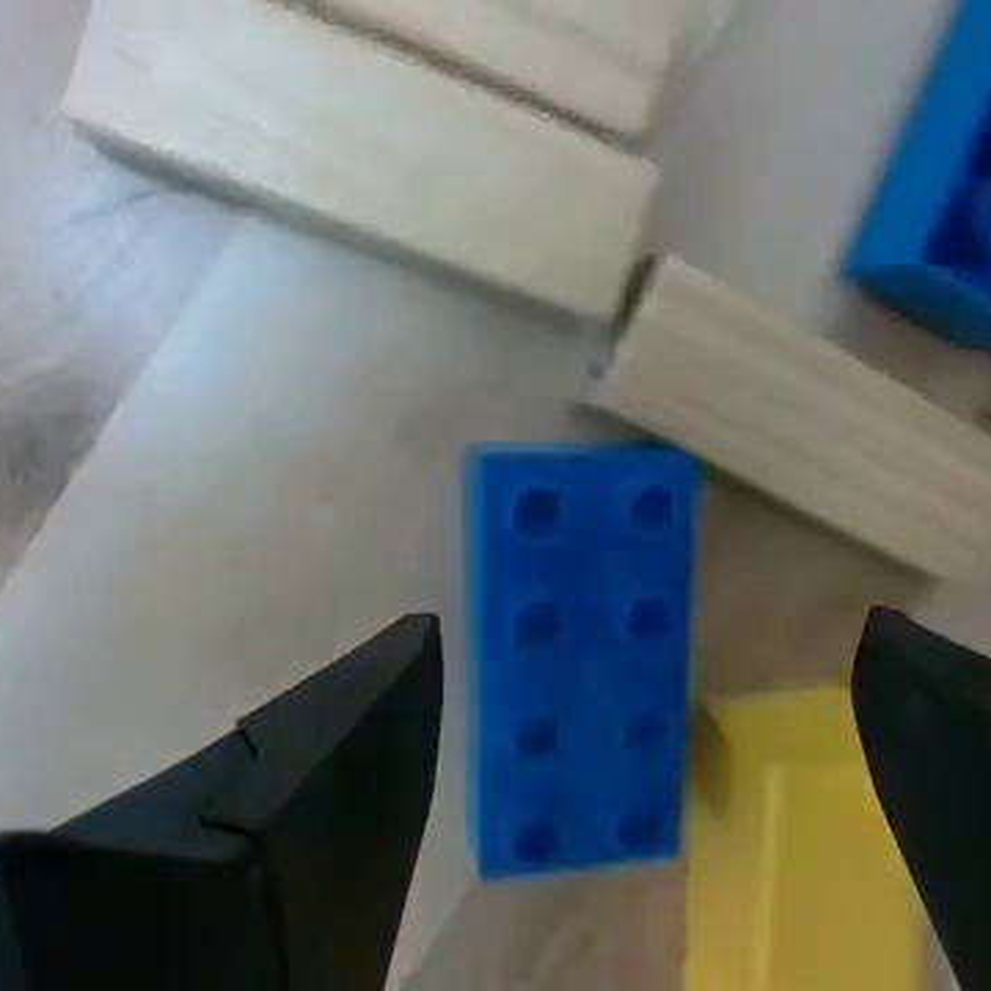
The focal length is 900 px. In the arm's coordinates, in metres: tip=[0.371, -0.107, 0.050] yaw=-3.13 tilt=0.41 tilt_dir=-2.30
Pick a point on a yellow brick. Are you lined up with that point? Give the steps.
Yellow brick: at (788, 840)
Spot straight below the gripper: (593, 630)
Offset right in the picture: about 0.028 m
Offset up in the picture: about -0.032 m
Picture right, in the arm's axes = (cos(yaw), sin(yaw)) = (cos(-3.13), sin(-3.13)) = (-1.000, -0.012)
Picture up, in the arm's axes = (-sin(yaw), cos(yaw)) = (0.012, -1.000)
Move = offset right * picture right + offset up * picture up = 0.028 * (-1.000, -0.012) + (-0.032) * (0.012, -1.000) = (-0.028, 0.032) m
Goal = tip + move = (0.371, -0.107) + (-0.028, 0.032) = (0.343, -0.075) m
Distance to move = sqrt((-0.028)^2 + 0.032^2) = 0.043 m
Lined up (within 0.02 m)? 0.043 >= 0.02, so no
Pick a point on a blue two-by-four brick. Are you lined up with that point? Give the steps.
Blue two-by-four brick: at (582, 662)
Spot straight below the gripper: (593, 630)
Offset right in the picture: about -0.001 m
Offset up in the picture: about -0.005 m
Picture right, in the arm's axes = (cos(yaw), sin(yaw)) = (cos(-3.13), sin(-3.13)) = (-1.000, -0.012)
Picture up, in the arm's axes = (-sin(yaw), cos(yaw)) = (0.012, -1.000)
Move = offset right * picture right + offset up * picture up = -0.001 * (-1.000, -0.012) + (-0.005) * (0.012, -1.000) = (0.001, 0.005) m
Goal = tip + move = (0.371, -0.107) + (0.001, 0.005) = (0.372, -0.102) m
Distance to move = sqrt(0.001^2 + 0.005^2) = 0.005 m
Lined up (within 0.02 m)? 0.005 < 0.02, so yes
